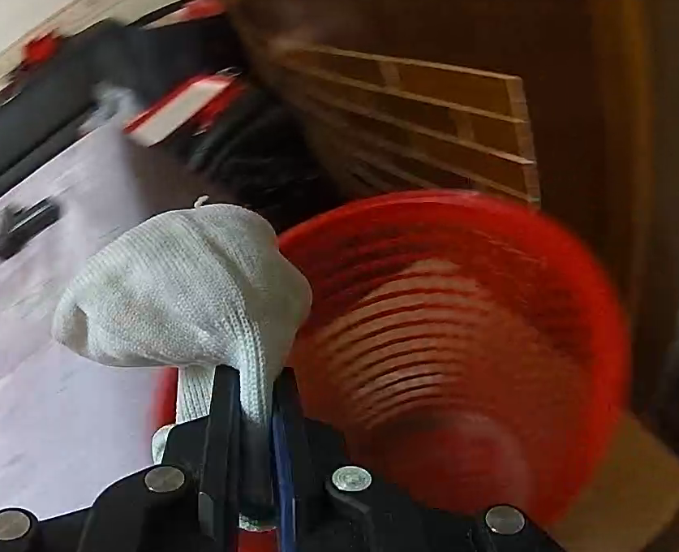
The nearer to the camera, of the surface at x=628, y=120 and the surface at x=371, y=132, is the surface at x=628, y=120.
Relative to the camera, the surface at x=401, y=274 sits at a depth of 29.8 cm.
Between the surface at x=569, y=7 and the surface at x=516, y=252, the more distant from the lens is the surface at x=569, y=7.
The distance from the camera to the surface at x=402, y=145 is 73.1 cm.
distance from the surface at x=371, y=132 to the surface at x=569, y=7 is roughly 47.4 cm
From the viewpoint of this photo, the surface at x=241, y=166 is 113.5 cm away.
